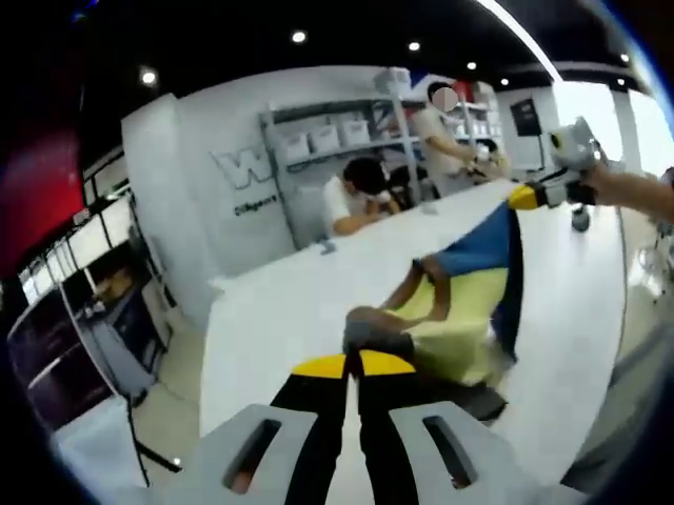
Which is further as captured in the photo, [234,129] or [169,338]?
[234,129]

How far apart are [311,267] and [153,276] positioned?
2055 mm

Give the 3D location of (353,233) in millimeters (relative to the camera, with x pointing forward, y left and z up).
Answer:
(1148, -59, 102)

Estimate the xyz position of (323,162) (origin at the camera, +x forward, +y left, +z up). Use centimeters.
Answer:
(270.2, 22.8, 115.4)

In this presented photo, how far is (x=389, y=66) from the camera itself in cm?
266.1

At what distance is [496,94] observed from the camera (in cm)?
323.4

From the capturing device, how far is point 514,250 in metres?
0.220

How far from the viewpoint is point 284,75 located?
85.33 inches

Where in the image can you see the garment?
[455,311]

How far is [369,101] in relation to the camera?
2.258 metres

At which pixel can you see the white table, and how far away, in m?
[276,316], 0.621 m

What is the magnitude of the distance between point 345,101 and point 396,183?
45.86 inches

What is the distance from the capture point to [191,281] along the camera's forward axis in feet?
6.905

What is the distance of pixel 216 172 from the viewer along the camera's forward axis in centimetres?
217.9

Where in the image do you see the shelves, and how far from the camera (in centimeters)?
(337, 132), 217.3 centimeters

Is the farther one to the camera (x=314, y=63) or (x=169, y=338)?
(x=314, y=63)

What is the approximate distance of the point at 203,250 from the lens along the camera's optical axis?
83.85 inches

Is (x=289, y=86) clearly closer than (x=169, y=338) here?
No

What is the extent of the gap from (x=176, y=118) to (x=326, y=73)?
204.7 cm

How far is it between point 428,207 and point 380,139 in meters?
2.030
